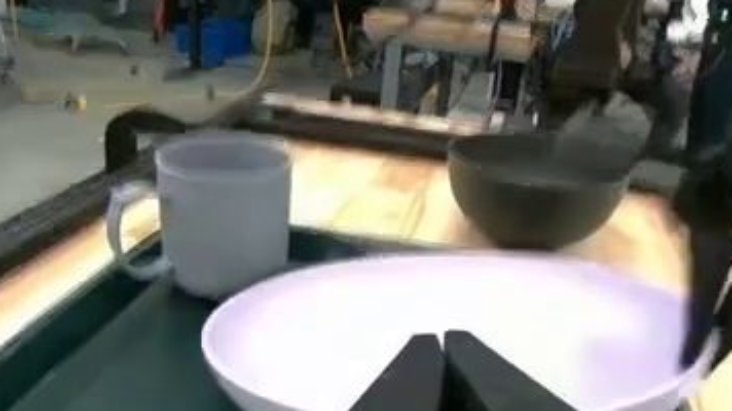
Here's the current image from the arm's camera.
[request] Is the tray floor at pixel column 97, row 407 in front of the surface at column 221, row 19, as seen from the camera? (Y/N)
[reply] Y.
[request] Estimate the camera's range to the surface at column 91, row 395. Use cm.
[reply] Roughly 35.0 centimetres.
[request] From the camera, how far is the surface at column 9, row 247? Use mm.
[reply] Roughly 469 millimetres.
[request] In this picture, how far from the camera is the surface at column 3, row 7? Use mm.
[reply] Roughly 4502 millimetres.
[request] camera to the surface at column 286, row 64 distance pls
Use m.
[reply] Roughly 4.743 metres.
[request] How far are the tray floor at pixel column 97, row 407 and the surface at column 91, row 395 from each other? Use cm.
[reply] Roughly 1.2 centimetres.
